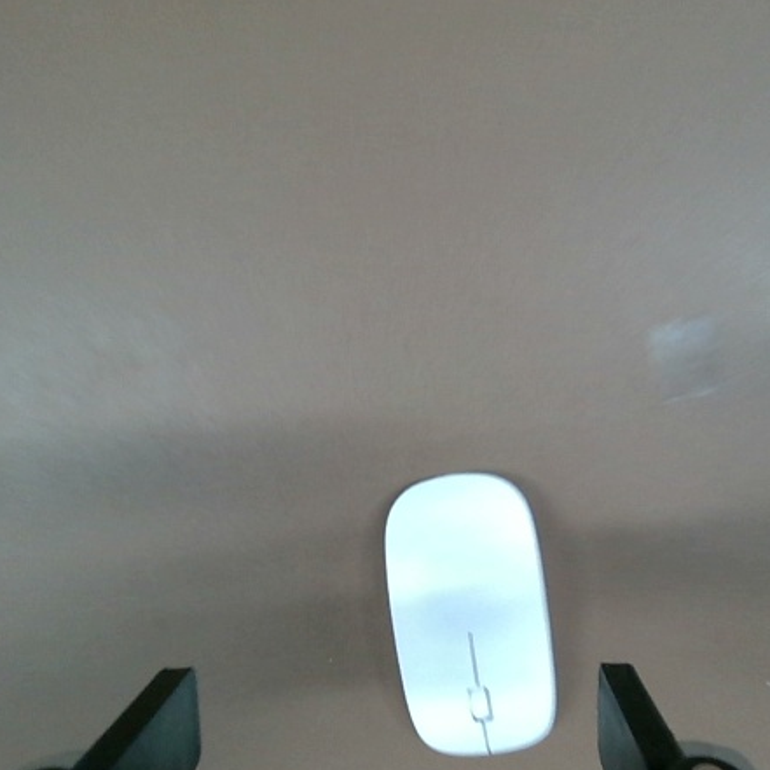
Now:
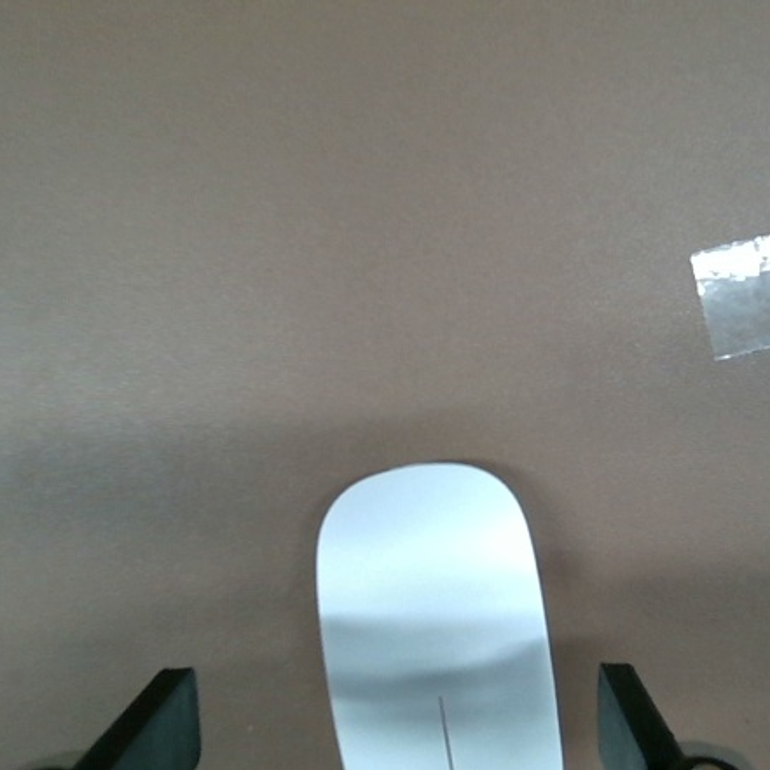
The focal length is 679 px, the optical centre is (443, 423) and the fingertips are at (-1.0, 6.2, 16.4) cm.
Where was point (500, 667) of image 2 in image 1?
[512, 612]
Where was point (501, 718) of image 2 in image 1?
[512, 646]
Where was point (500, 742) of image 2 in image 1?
[511, 663]
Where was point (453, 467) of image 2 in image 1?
[479, 476]
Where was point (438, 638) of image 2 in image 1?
[470, 594]
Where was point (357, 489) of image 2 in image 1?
[411, 492]
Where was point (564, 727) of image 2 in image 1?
[557, 648]
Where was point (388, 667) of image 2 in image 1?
[435, 612]
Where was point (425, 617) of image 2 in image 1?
[460, 578]
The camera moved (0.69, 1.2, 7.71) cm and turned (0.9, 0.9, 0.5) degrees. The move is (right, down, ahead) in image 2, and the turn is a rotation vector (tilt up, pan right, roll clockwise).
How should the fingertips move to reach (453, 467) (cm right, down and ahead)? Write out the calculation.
Same point in image 1: (479, 476)
Lens distortion: small
Corrected for the turn = (479, 476) rotated by (-0.9, -0.9, -0.5) degrees = (469, 486)
Shift in y = 486 − 467 = 19 px
Pixels from centre = 486 − 423 = 63 px
Depth = (focal length × move down − pixels from centre × move ahead) / shift = (679 × 1.2 − 63 × 7.71) / 19 = (814.8 − 485.73) / 19 = 329.07 / 19 = 17.3 cm
Right of the camera = (x − centre x) × depth / focal length = (453 − 443) × 17.3 / 679 = 0.3 cm
Down from the camera = (y − centre y) × depth / focal length = (467 − 423) × 17.3 / 679 = 1.1 cm
From the fingertips = (right, down, depth) − fingertips = (0.3, 1.1, 17.3) − (-1.0, 6.2, 16.4) = (1.3, -5.1, 0.9) cm
Is that point where the fingertips would close? no
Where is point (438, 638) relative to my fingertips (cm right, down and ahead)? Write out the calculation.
Same point in image 1: (470, 594)
Lens distortion: small
Corrected for the turn = (470, 594) rotated by (-0.9, -0.9, -0.5) degrees = (461, 605)
Shift in y = 605 − 638 = -33 px
Pixels from centre = 605 − 423 = 182 px
Depth = (focal length × move down − pixels from centre × move ahead) / shift = (679 × 1.2 − 182 × 7.71) / (-33) = (814.8 − 1403.22) / (-33) = -588.42 / (-33) = 17.8 cm
Right of the camera = (x − centre x) × depth / focal length = (438 − 443) × 17.8 / 679 = -0.1 cm
Down from the camera = (y − centre y) × depth / focal length = (638 − 423) × 17.8 / 679 = 5.6 cm
From the fingertips = (right, down, depth) − fingertips = (-0.1, 5.6, 17.8) − (-1.0, 6.2, 16.4) = (0.9, -0.6, 1.4) cm
Is that point where the fingertips would close? maybe
